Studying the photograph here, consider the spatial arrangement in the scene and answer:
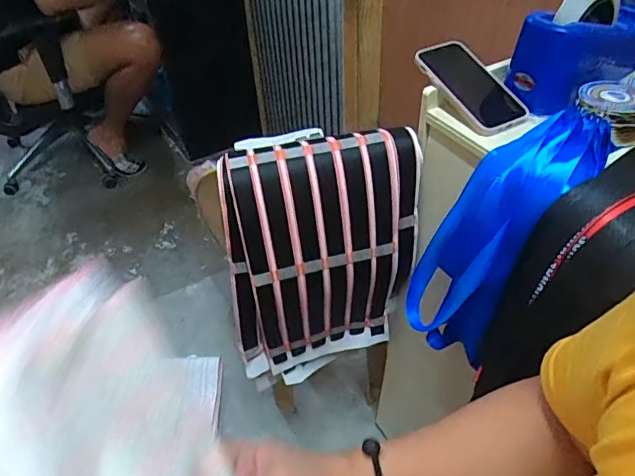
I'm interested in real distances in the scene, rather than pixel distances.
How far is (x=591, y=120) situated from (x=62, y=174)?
5.787 ft

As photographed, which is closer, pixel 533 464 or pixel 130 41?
pixel 533 464

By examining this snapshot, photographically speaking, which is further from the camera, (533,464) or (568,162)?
(568,162)

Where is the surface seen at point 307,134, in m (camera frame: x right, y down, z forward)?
(-0.024, -0.236, 1.107)

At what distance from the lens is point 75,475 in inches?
9.71

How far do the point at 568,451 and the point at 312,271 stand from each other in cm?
36.5

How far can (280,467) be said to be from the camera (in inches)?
14.14

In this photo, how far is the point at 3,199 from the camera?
170.0cm

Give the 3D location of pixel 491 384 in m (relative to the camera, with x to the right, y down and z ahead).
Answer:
(0.211, 0.177, 0.589)

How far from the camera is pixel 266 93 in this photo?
63.30 inches

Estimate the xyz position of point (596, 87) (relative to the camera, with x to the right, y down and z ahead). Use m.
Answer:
(0.318, -0.172, 0.553)

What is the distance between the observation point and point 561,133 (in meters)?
0.505

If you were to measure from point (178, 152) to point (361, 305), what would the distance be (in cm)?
133.5

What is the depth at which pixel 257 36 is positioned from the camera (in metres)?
1.458

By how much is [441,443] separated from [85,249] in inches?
58.12

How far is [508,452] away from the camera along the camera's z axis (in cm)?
37.1

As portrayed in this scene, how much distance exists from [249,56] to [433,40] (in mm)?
624

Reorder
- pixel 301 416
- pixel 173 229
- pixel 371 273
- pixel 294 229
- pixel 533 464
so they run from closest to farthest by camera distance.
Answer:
pixel 533 464 → pixel 294 229 → pixel 371 273 → pixel 301 416 → pixel 173 229

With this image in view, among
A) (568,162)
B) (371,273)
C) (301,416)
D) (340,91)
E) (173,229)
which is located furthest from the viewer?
(173,229)

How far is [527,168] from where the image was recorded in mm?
514

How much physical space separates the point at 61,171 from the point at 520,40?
1.685 metres

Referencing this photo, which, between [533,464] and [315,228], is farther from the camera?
[315,228]

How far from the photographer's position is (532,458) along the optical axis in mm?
367
